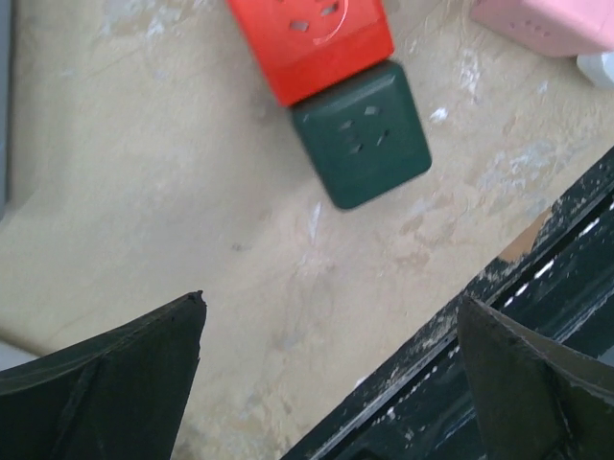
In a pixel editor, which arrow, left or right, would you hold to drag a marker placed on the pink block located at (563, 28) over to the dark green cube located at (357, 124)?
A: left
B: right
A
Were the wrist camera rolled upside down about its lens axis, would the dark green cube located at (357, 124) show up to the left or right of the pink block located at (563, 28)?
A: left
B: right
B
